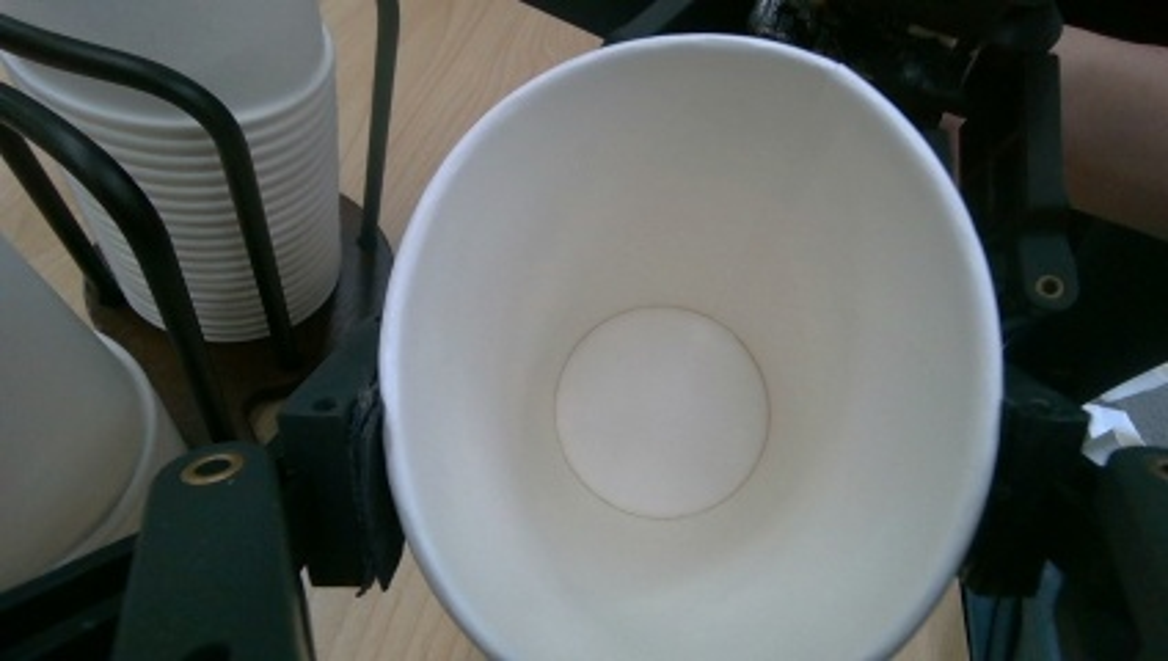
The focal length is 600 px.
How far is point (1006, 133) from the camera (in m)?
0.13
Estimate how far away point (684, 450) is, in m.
0.11
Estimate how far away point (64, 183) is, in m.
0.24
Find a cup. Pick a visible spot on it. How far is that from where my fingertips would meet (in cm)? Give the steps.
Where the fingertips would meet: at (637, 341), depth: about 11.2 cm
Cup: at (662, 414), depth: about 11.5 cm
Ahead = object depth - fingertip depth = 11.5 - 11.2 = 0.3 cm
Right of the fingertips: about 0.5 cm
Down from the fingertips: about 1.4 cm
Straight-line distance = sqrt(ahead^2 + right^2 + down^2) = sqrt(0.3^2 + 0.5^2 + 1.4^2) = 1.5 cm
